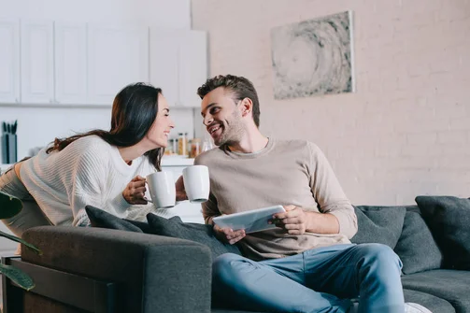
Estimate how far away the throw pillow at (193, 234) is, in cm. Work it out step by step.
Edge pixels: (147, 216), (240, 253)
Real size ≈ 34.9 cm
Size in the image = sqrt((240 - 147)^2 + (253 - 216)^2) = 100 px
Focal length ≈ 740 px
Distance = focal length * real size / size in the image = 740 * 34.9 / 100 = 258.3 cm
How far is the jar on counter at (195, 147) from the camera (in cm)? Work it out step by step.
Edge pixels: (195, 138), (194, 157)
Real size ≈ 18.7 cm
Size in the image = sqrt((195 - 194)^2 + (157 - 138)^2) = 19 px
Distance = focal length * real size / size in the image = 740 * 18.7 / 19 = 728.3 cm
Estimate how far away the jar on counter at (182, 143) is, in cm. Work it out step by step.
Edge pixels: (182, 133), (182, 155)
Real size ≈ 21.7 cm
Size in the image = 155 - 133 = 22 px
Distance = focal length * real size / size in the image = 740 * 21.7 / 22 = 729.9 cm
